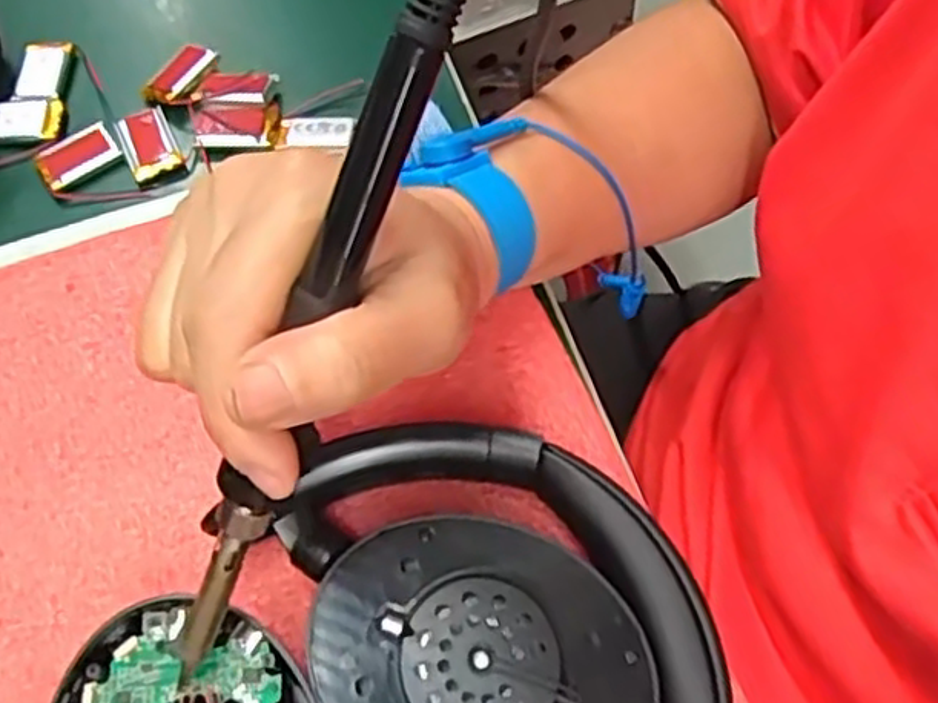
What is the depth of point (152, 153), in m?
0.37
